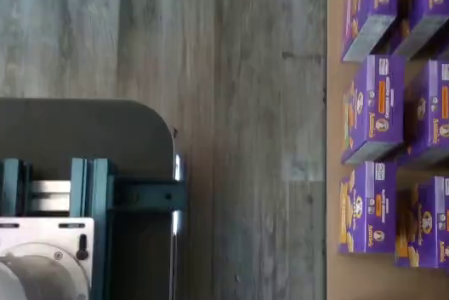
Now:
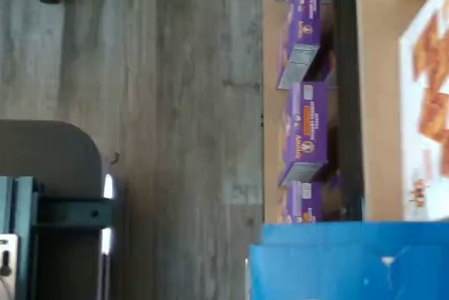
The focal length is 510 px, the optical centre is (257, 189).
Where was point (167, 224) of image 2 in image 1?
[226, 202]
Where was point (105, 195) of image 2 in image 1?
[176, 177]
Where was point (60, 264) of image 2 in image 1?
[133, 246]
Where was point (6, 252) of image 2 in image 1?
[83, 236]
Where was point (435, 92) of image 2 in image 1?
out of view
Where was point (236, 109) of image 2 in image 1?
[296, 83]
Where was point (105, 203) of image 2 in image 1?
[178, 185]
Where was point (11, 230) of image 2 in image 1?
[86, 213]
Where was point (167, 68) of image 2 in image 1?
[226, 40]
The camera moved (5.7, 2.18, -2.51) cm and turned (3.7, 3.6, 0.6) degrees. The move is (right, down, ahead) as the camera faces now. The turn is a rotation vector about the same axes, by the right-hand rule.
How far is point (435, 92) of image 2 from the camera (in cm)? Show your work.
Same point in image 1: out of view, so can't triangulate
Depth by eye ≈ 29.9 cm
